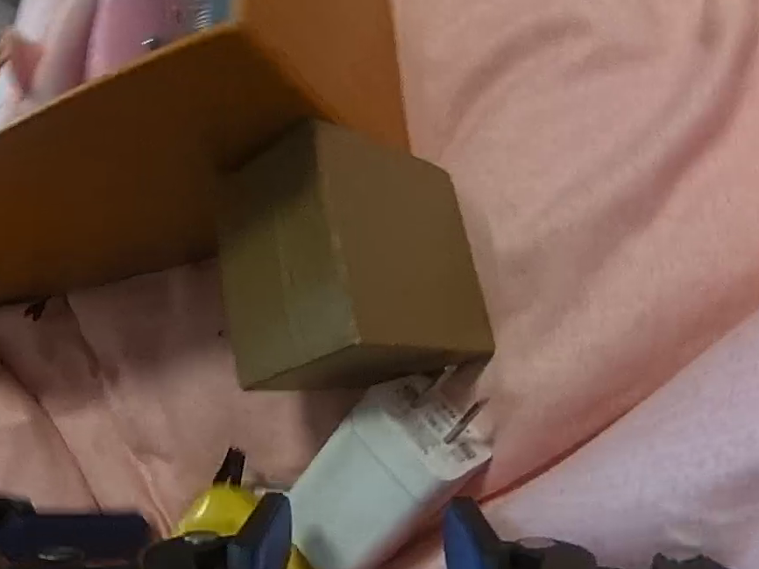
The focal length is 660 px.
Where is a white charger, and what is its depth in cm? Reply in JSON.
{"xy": [407, 448], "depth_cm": 16.7}
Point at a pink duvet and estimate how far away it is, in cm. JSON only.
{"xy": [714, 29], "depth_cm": 17.0}
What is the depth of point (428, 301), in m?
0.166
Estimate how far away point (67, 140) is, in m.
0.151
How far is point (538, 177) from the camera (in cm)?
18.1
